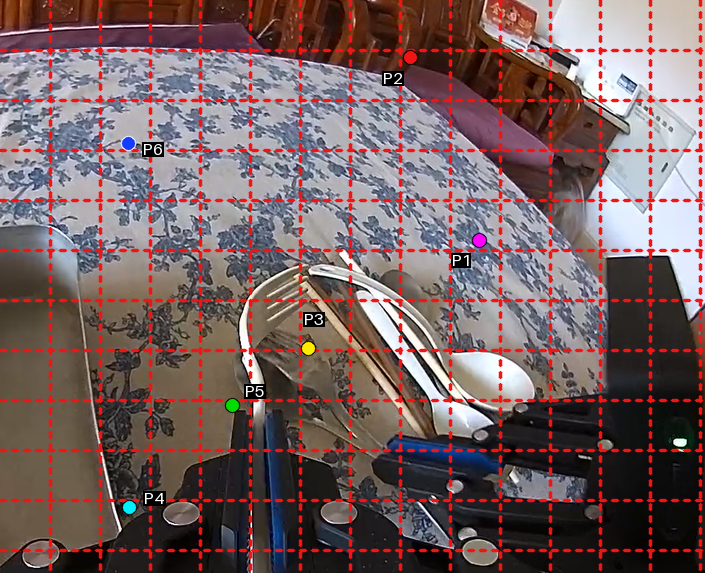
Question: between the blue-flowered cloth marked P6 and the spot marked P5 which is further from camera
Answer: The blue-flowered cloth marked P6.

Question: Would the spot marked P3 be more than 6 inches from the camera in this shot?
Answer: Yes.

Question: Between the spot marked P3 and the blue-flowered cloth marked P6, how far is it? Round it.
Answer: Roughly 10 inches.

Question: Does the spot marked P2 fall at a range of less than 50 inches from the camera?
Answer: Yes.

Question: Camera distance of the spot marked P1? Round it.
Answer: Roughly 17 inches.

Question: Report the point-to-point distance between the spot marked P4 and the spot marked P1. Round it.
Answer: Roughly 15 inches.

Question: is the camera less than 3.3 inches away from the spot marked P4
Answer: No.

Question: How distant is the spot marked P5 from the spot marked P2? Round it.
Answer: Roughly 33 inches.

